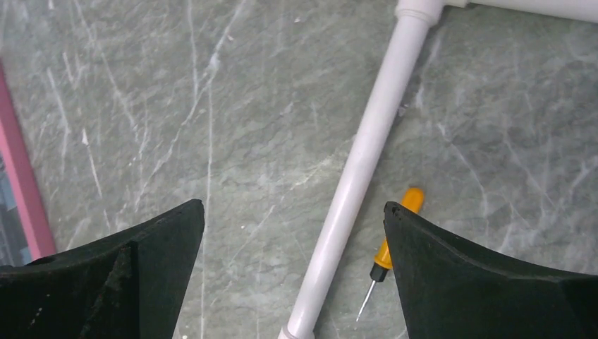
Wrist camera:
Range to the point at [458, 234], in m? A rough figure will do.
About 0.26 meters
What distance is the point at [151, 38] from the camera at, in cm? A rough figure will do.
About 36 centimeters
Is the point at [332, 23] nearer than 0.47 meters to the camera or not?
Yep
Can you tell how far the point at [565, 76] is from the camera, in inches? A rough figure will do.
About 9 inches
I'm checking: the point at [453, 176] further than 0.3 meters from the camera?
Nope
